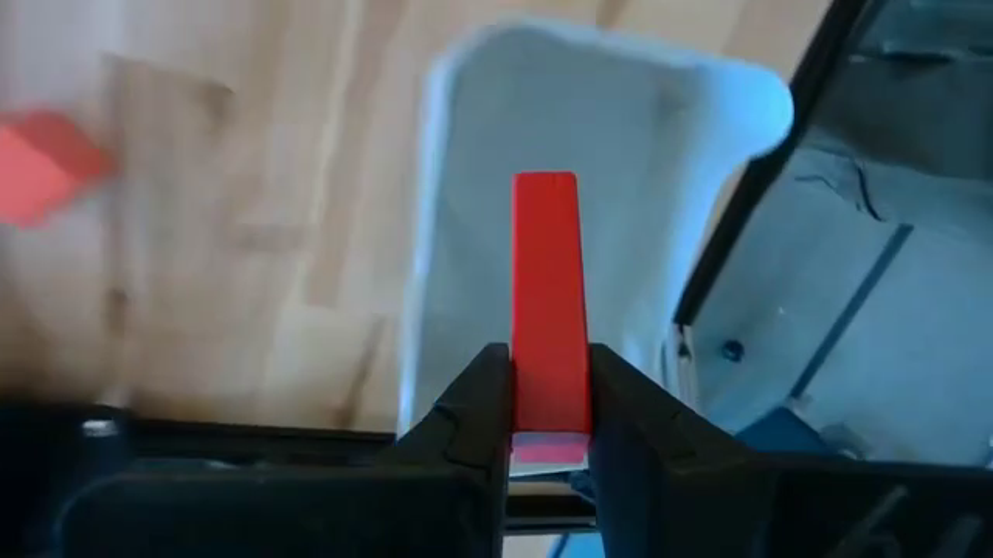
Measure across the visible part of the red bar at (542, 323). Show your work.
Physical size ≈ 1.4 cm
Edges: (511, 323), (585, 323)
Size in pixels = 585 − 511 = 74 px
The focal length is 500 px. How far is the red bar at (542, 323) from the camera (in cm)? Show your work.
Distance = focal length × physical size ÷ size in pixels = 500 × 1.4 ÷ 74 = 9.5 cm
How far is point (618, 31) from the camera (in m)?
0.247
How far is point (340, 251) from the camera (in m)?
0.264
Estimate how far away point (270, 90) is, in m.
0.219
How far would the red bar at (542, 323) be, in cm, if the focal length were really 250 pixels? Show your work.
Distance = focal length × physical size ÷ size in pixels = 250 × 1.4 ÷ 74 = 4.7 cm
